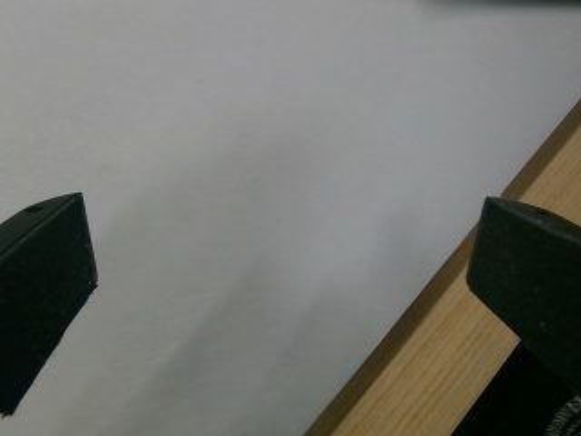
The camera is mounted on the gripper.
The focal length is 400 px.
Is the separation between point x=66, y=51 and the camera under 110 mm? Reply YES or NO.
NO.
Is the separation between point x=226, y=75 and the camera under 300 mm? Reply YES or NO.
YES.
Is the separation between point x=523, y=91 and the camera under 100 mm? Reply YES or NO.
NO.
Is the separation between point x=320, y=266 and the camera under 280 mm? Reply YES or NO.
YES.
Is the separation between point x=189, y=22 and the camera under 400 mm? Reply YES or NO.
YES.
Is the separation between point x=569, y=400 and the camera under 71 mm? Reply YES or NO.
NO.
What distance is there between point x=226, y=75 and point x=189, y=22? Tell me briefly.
Around 47 mm.
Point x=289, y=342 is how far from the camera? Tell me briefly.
Close to 132 mm.
